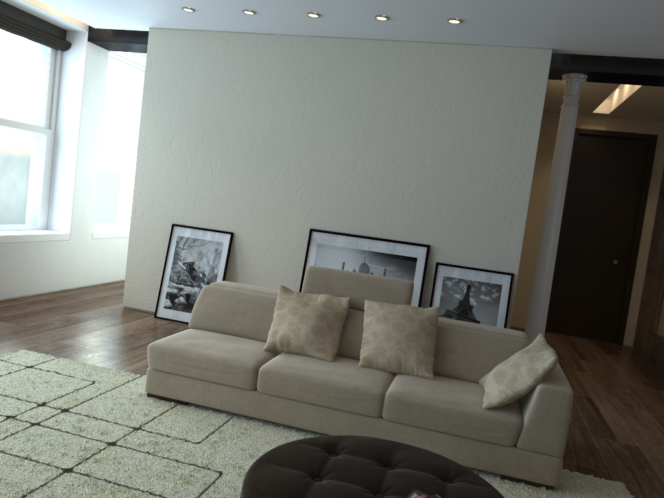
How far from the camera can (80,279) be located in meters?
7.04

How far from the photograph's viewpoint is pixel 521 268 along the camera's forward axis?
7.99 metres

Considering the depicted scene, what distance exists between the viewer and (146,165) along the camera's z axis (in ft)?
20.1

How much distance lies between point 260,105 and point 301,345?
2909mm

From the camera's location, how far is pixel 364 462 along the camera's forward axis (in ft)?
7.96

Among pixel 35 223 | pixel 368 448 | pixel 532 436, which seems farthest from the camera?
pixel 35 223

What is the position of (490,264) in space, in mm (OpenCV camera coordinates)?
(1453, 140, 5271)

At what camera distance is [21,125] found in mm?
6246

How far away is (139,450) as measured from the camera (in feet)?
9.85

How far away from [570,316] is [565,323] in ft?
0.40

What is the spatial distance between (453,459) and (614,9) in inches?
127

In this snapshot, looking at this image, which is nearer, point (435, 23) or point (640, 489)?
point (640, 489)

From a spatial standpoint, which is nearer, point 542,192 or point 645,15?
point 645,15

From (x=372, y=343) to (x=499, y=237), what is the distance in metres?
2.08

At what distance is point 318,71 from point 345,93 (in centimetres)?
36

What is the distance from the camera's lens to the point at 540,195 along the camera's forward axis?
788 centimetres

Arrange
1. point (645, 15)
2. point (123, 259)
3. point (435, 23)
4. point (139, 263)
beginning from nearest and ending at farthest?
point (645, 15) → point (435, 23) → point (139, 263) → point (123, 259)

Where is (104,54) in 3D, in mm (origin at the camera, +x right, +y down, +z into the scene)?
(-2719, -2324, 6880)

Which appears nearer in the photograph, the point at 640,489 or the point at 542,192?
the point at 640,489

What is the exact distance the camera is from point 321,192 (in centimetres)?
565

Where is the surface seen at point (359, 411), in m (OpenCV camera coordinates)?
(0.16, 0.95, 3.36)

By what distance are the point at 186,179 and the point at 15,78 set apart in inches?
84.8

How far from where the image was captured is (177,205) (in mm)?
6055
